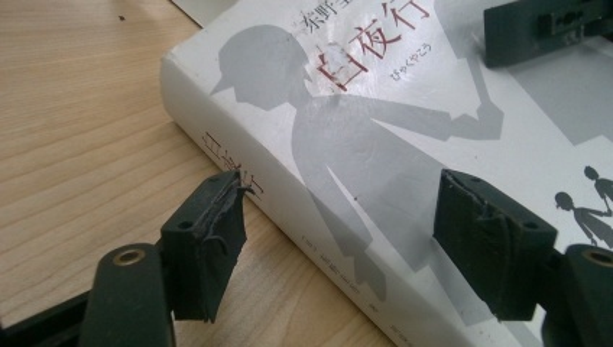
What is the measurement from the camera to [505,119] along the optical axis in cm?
13.2

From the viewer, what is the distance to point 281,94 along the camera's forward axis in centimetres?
13.2

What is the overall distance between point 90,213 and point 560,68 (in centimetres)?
22.1

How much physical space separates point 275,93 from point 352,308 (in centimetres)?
9.8

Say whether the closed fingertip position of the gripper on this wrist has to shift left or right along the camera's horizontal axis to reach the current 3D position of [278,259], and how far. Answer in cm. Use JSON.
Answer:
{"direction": "left", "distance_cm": 2.2}

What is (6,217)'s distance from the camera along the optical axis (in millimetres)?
114

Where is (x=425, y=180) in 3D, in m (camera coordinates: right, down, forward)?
(0.042, 0.002, 0.109)

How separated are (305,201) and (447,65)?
8.9 cm

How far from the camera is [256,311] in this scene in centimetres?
12.2

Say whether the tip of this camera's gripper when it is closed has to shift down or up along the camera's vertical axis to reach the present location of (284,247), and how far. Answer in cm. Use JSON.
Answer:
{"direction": "down", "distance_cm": 2.6}

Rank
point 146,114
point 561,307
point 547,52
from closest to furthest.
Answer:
point 561,307 → point 547,52 → point 146,114

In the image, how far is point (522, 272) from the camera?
0.211 feet

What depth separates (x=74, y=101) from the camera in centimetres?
15.3

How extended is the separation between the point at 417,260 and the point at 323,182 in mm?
42

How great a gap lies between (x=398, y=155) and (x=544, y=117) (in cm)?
7.7

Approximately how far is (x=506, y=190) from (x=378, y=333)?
0.078 metres

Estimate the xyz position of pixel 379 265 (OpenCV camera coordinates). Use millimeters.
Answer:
(26, 32, 111)

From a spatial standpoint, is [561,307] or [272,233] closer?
[561,307]

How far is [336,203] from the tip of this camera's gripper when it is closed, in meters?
0.004

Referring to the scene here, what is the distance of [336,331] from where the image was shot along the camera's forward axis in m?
0.127

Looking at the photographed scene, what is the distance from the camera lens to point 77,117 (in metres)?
0.148

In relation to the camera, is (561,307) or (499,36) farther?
(499,36)

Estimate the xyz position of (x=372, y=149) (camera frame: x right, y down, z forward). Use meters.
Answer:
(0.023, -0.009, 0.113)

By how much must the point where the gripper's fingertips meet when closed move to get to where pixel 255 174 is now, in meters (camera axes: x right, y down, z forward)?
(-0.031, -0.007, 0.017)

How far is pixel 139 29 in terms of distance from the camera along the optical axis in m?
0.202

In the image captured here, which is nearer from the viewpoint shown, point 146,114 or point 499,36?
point 499,36

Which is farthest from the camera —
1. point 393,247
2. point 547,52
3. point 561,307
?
point 547,52
